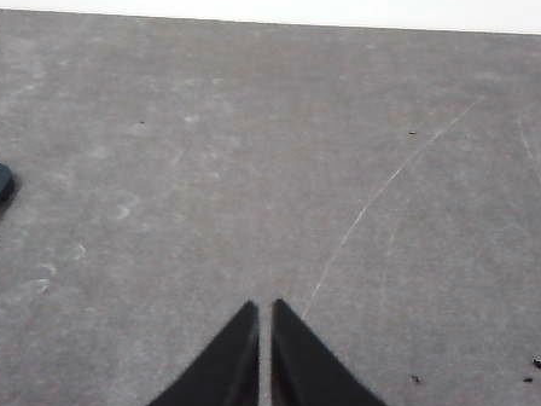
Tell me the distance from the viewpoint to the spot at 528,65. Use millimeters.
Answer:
612mm.
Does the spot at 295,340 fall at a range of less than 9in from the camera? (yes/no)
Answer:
Yes.
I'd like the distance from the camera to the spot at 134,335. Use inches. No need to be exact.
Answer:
10in.
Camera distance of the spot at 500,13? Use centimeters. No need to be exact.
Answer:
68cm.
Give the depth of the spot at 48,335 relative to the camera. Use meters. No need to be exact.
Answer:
0.26m.
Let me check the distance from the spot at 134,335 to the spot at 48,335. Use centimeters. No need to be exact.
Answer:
4cm.
